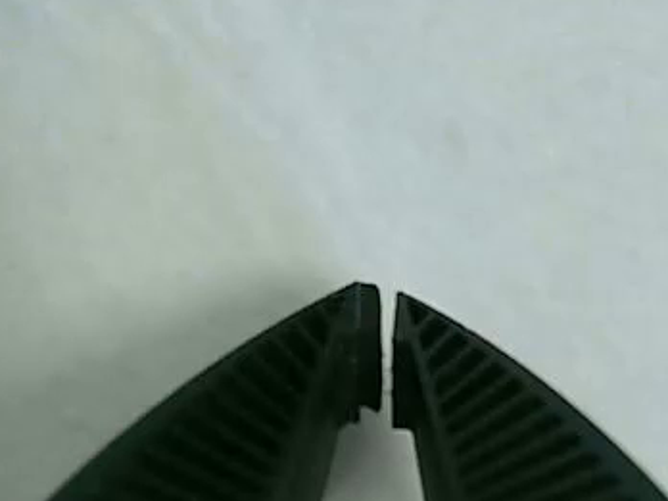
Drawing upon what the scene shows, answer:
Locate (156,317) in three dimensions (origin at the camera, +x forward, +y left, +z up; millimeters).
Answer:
(142, 28, -10)

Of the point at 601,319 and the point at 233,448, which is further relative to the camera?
the point at 601,319

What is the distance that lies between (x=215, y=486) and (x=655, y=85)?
9.1 cm

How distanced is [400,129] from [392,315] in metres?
0.03

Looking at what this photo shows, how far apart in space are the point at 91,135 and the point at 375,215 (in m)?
0.05

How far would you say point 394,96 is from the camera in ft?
0.45

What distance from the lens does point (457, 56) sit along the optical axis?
13.7cm

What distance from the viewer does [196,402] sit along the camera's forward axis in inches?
4.14

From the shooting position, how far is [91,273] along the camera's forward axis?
143mm

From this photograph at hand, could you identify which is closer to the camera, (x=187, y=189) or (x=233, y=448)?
(x=233, y=448)

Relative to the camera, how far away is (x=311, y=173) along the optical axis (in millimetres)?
139

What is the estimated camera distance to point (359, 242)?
0.14 meters

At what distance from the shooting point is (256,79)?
0.14m

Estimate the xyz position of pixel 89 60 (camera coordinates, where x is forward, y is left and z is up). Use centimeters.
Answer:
(14.3, 3.9, 3.1)

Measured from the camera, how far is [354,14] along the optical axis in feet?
0.46

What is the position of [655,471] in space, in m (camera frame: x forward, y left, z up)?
(0.133, -0.050, -0.034)

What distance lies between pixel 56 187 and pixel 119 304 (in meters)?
0.02

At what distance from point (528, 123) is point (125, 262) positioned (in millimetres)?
68

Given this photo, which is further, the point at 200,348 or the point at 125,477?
the point at 200,348

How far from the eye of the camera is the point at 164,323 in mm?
142

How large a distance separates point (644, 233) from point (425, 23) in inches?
1.92
